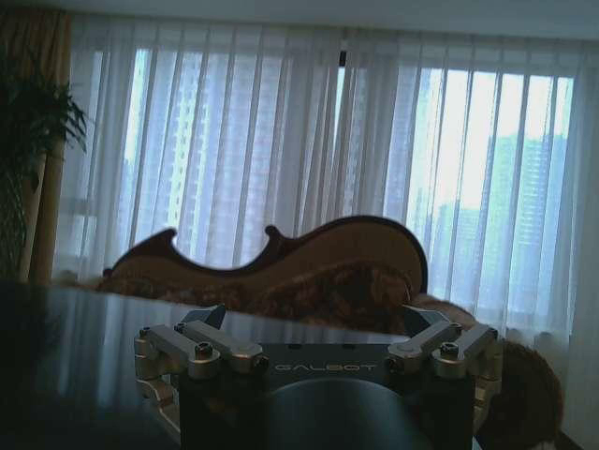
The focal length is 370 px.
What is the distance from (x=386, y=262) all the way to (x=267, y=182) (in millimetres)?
1079

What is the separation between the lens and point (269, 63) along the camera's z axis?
8.254ft

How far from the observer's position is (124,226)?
2.581m

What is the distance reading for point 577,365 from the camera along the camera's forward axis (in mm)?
2202

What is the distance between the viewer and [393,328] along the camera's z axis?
1471 mm

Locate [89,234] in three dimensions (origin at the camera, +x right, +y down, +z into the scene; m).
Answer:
(-1.484, 0.056, 2.625)

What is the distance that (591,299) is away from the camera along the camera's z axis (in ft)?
7.374

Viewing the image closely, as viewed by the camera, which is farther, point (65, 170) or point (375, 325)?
point (65, 170)

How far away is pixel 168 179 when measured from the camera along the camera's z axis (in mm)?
2552

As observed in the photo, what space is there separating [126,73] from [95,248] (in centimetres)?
128.3

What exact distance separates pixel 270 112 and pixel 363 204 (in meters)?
0.899

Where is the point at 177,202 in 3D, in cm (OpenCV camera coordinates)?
(-81.7, -17.4, 254.2)

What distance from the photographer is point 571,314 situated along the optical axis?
2301mm

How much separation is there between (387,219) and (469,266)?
89.6cm

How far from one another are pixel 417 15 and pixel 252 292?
1802mm

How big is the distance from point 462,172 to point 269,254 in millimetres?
1416

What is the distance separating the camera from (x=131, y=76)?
2.618 m

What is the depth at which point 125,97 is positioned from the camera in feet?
8.589

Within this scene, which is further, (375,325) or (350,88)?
(350,88)

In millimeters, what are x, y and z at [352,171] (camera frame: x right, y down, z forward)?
(386, -377, 2469)

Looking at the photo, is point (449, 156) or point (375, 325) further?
point (449, 156)
